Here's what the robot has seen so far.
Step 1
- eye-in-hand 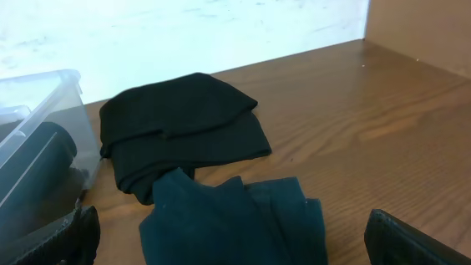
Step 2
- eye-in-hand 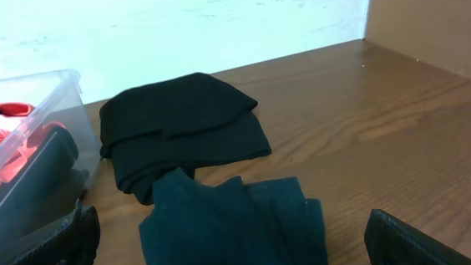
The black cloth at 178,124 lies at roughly 0.372 m from the camera.
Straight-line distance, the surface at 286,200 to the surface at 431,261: 0.215 m.
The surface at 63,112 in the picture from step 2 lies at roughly 0.305 m from the camera.
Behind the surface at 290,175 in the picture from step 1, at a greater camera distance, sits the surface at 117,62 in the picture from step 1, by 0.193 m.
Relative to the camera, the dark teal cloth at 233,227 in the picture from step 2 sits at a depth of 0.240 m.
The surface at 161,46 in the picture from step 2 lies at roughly 0.525 m from the camera.
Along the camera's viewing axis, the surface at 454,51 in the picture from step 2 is 0.472 m out.
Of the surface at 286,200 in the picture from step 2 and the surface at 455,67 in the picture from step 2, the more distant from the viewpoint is the surface at 455,67 in the picture from step 2.
